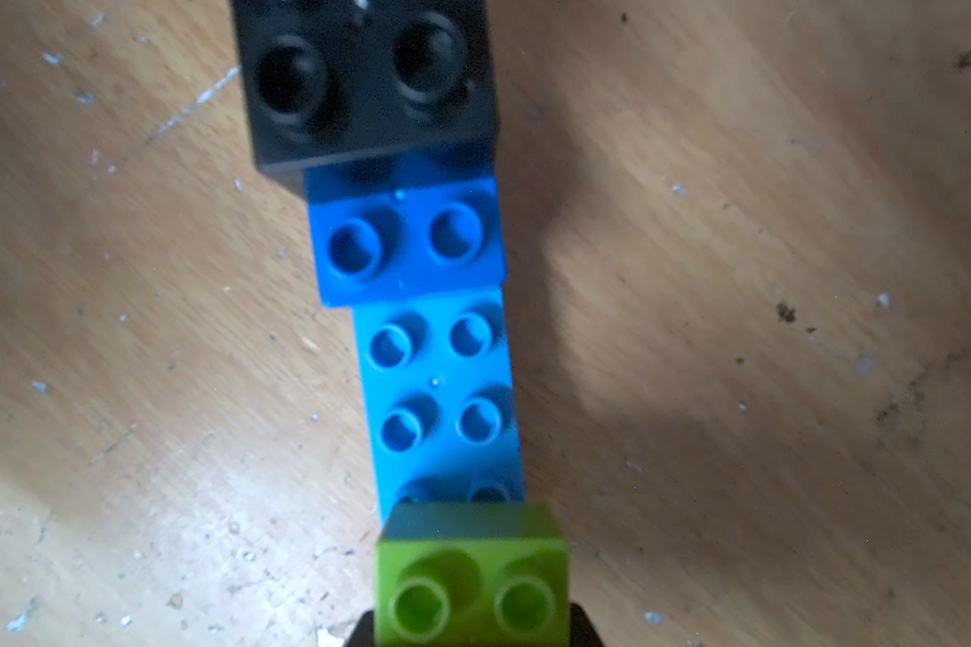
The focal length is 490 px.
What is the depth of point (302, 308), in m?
0.123
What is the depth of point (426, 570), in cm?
7.0
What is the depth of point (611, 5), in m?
0.114
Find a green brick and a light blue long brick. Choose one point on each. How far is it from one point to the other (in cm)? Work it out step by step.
Green brick: at (476, 589), depth ~ 7.1 cm
Light blue long brick: at (440, 393), depth ~ 8.9 cm
Offset in the image plane ~ 2.6 cm
Depth offset = 8.9 - 7.1 = 1.8 cm
Total distance = sqrt(offset in the image plane**2 + depth offset**2) = sqrt(2.6**2 + 1.8**2) = 3.2 cm
